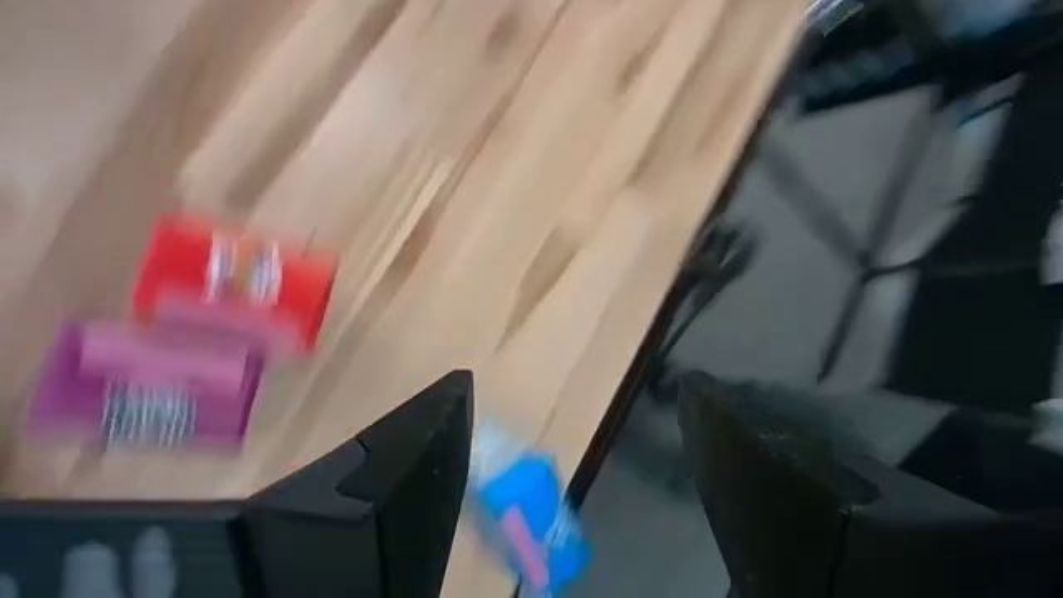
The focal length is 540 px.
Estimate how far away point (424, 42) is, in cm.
37.5
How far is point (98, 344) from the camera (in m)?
0.201
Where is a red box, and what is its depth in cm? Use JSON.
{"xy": [230, 283], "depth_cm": 21.8}
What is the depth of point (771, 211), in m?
1.895
